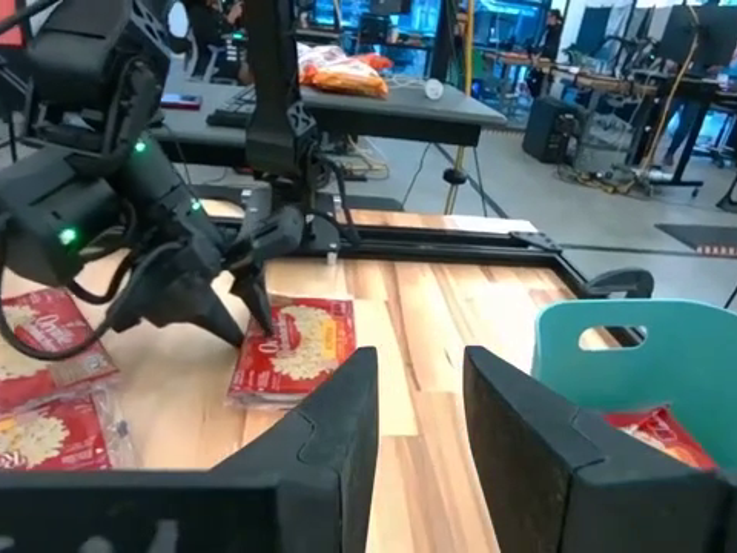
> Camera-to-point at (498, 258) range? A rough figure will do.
The camera sees the point at (498, 258) at a depth of 671 mm.
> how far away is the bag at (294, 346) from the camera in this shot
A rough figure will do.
From the viewpoint of this photo, the bag at (294, 346) is 445 mm away.
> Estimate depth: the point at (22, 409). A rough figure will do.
In camera coordinates, the point at (22, 409) has a depth of 357 mm.
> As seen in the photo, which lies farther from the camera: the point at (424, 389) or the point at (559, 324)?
When the point at (424, 389) and the point at (559, 324) are compared by camera distance, the farther is the point at (424, 389).
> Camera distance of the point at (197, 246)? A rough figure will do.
Seen from the camera, the point at (197, 246) lies at a depth of 356 mm.
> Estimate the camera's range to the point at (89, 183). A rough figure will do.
Seen from the camera, the point at (89, 183) lies at a depth of 335 mm.
